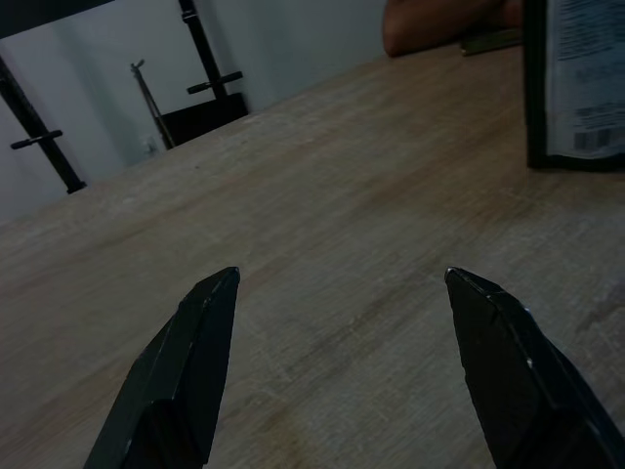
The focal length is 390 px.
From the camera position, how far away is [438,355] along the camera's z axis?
0.195 metres

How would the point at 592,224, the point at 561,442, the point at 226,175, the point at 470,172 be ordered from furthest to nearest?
the point at 226,175 → the point at 470,172 → the point at 592,224 → the point at 561,442

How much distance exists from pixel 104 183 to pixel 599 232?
0.600 meters

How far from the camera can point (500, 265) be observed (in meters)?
0.235

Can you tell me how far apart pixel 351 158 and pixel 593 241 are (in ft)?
0.795

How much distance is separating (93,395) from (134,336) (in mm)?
45

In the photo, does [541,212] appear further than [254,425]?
Yes

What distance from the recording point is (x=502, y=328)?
0.080 metres

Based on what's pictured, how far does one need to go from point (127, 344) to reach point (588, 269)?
11.26 inches

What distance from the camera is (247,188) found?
427mm

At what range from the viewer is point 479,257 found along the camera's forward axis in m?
0.245

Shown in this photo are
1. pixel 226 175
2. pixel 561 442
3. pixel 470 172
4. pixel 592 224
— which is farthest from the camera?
pixel 226 175

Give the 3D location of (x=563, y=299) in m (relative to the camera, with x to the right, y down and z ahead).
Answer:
(0.127, 0.032, 0.204)

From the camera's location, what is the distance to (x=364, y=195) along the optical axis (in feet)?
1.133

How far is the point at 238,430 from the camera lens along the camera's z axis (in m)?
0.187

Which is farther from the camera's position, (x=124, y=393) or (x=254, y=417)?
(x=254, y=417)

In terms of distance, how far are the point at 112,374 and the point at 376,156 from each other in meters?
0.301

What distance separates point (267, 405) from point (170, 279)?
0.158m

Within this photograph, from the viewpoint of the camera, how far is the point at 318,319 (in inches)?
9.28

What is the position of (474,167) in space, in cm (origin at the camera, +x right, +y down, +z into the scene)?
(13.4, -6.0, 33.9)

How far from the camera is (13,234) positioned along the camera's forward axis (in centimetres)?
49.8

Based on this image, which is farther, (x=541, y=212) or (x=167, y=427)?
(x=541, y=212)

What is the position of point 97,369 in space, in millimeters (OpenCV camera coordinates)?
(-142, 84, 248)
